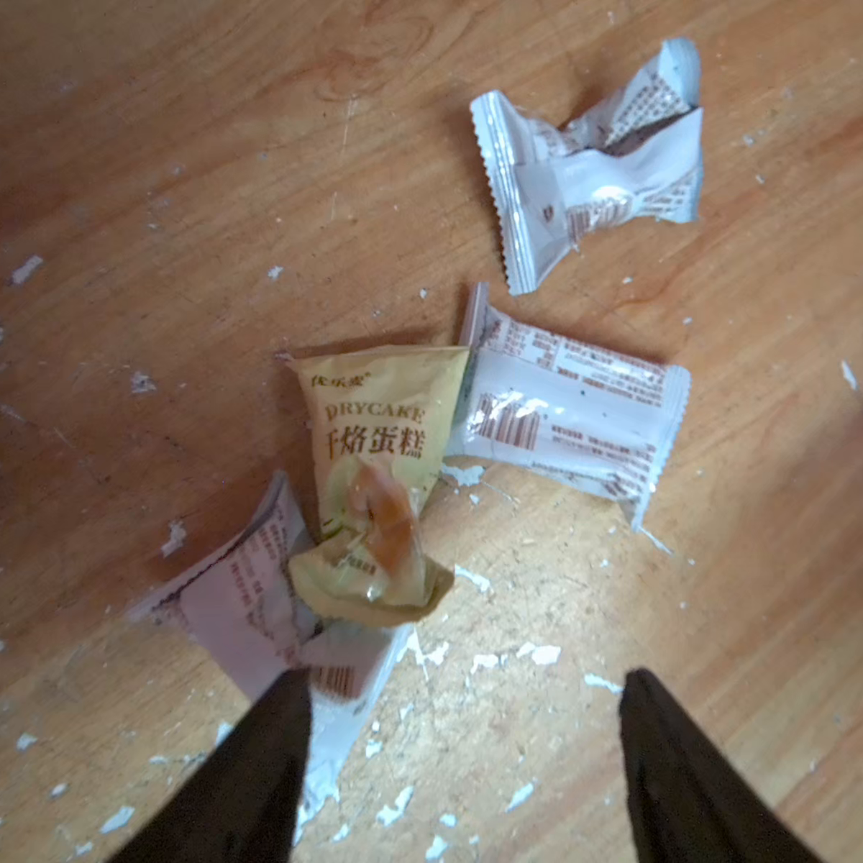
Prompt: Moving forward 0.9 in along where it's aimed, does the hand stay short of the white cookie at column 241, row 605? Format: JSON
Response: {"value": true}

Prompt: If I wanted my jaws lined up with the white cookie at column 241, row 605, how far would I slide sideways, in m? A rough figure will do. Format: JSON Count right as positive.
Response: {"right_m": -0.06}

